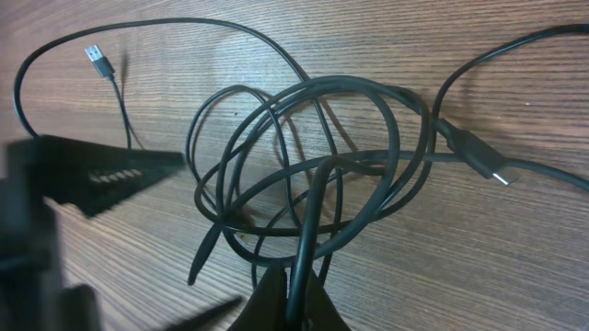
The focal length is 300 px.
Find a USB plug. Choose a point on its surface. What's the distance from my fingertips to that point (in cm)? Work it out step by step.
Where the fingertips would meet: pixel (291, 274), depth ~ 9.5 cm
USB plug: pixel (98, 60), depth ~ 31.0 cm
Ahead = object depth - fingertip depth = 31.0 - 9.5 = 21.5 cm
Right of the fingertips ~ -20.2 cm
Down from the fingertips ~ -14.5 cm
Straight-line distance = sqrt(ahead**2 + right**2 + down**2) = sqrt(21.5**2 + (-20.2)**2 + (-14.5)**2) = 32.9 cm
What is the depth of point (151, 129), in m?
0.293
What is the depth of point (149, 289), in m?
0.314
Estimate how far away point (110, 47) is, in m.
0.317
